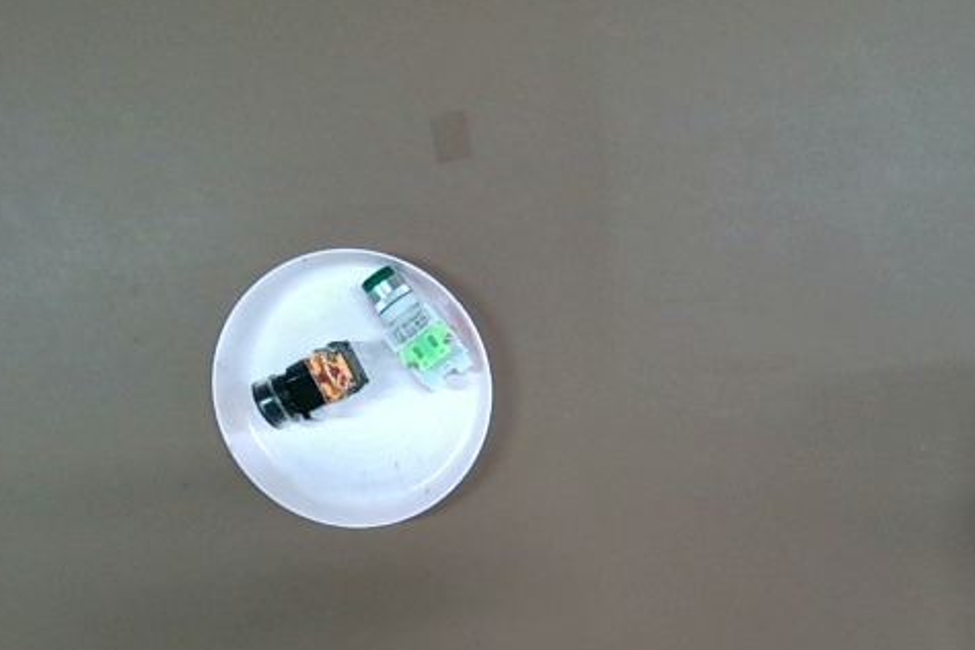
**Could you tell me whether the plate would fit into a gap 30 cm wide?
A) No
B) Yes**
B

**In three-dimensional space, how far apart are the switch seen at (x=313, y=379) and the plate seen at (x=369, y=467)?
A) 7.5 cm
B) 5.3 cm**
A

